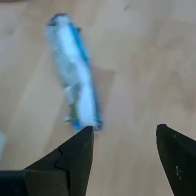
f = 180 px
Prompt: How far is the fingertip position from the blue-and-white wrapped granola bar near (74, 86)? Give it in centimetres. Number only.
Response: 8.6

